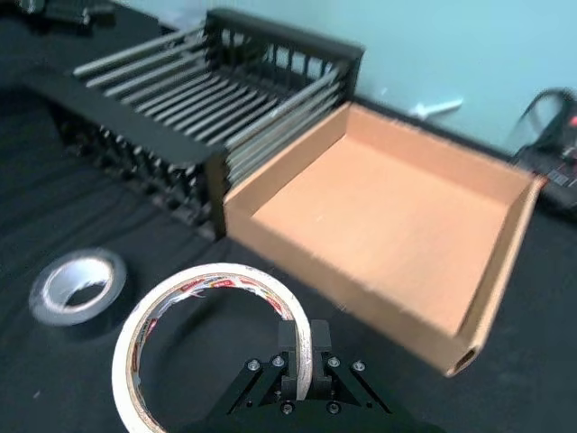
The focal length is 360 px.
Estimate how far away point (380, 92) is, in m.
0.487
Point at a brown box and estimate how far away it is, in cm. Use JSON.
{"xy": [398, 220], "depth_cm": 31.9}
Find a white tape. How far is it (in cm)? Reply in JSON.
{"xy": [189, 283], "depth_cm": 18.4}
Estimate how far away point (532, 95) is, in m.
0.373
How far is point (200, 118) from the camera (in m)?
0.409
